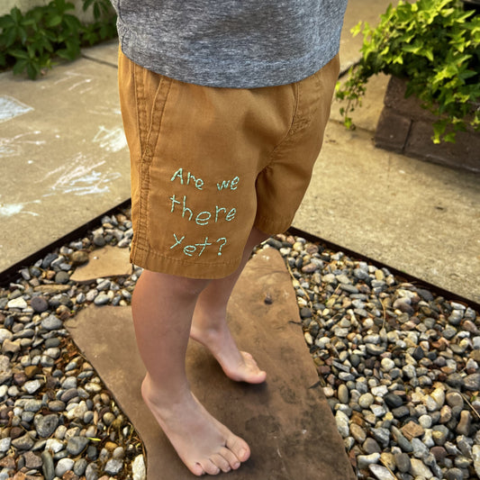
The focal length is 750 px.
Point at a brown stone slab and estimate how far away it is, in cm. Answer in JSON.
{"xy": [242, 408], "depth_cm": 97.1}
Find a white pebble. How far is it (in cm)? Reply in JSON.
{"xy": [342, 423], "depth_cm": 98.6}
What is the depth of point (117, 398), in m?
0.972
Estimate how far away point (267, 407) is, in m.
0.975
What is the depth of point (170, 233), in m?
0.731
